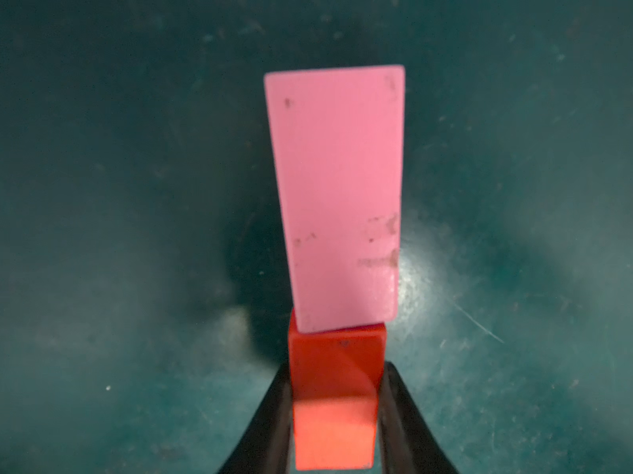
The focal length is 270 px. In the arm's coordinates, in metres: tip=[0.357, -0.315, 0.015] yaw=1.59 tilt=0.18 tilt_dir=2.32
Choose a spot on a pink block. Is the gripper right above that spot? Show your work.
Pink block: at (340, 269)
Going straight down, the gripper lands at: (336, 381)
Offset right in the picture ≈ 0.000 m
Offset up in the picture ≈ 0.049 m
Picture right, in the arm's axes = (cos(yaw), sin(yaw)) = (cos(1.59), sin(1.59)) = (-0.019, 1.000)
Picture up, in the arm's axes = (-sin(yaw), cos(yaw)) = (-1.000, -0.019)
Move = offset right · picture right + offset up · picture up = 0.000 · (-0.019, 1.000) + 0.049 · (-1.000, -0.019) = (-0.049, -0.001) m
Target = tip + move = (0.357, -0.315) + (-0.049, -0.001) = (0.308, -0.316) m
Length of the move = √((-0.049)² + (-0.001)²) = 0.049 m
Lined up (within 0.02 m)? 0.049 ≥ 0.02, so no
